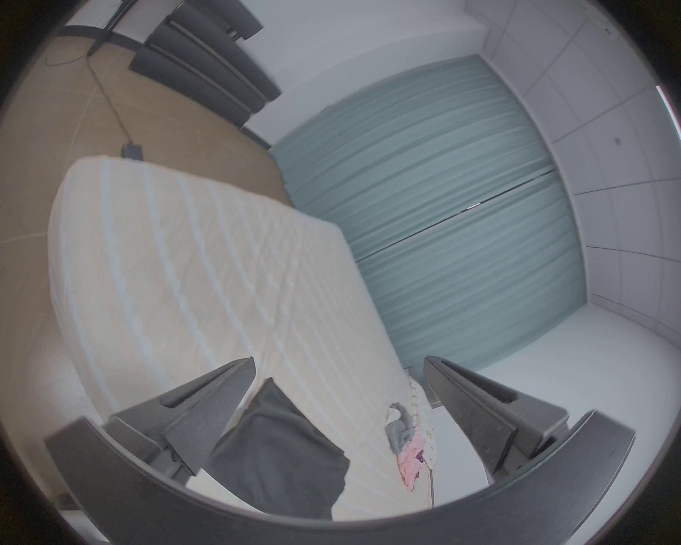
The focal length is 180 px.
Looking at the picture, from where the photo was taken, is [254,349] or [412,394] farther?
[412,394]

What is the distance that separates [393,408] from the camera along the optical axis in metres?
0.732

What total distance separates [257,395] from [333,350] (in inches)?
13.60

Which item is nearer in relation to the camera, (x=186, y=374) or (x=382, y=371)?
(x=186, y=374)

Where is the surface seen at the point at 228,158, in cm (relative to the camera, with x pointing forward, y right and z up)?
(110.3, -83.4, 85.7)

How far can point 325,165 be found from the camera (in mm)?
1697

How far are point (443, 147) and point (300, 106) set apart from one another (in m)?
1.454

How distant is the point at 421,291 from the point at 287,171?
1856 millimetres

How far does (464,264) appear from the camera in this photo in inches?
59.23

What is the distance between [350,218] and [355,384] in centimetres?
145.1

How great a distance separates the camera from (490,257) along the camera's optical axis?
4.672 feet

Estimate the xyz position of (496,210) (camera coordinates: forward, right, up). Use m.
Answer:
(1.342, 1.447, 0.578)

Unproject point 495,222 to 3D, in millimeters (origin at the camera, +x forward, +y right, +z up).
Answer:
(1363, 1440, 469)

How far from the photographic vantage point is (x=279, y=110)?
1371 mm

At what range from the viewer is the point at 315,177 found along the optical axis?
5.703ft

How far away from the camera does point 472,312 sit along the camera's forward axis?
1541 mm

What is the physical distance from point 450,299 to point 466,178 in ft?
3.776

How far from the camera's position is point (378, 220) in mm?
1654

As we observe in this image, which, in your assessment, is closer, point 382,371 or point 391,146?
point 382,371

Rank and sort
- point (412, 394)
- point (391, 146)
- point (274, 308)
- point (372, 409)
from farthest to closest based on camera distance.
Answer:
point (391, 146), point (412, 394), point (372, 409), point (274, 308)

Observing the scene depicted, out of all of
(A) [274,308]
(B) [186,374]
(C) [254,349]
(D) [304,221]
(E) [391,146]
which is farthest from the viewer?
(E) [391,146]

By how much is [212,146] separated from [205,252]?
1271mm

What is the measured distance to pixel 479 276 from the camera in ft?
4.854
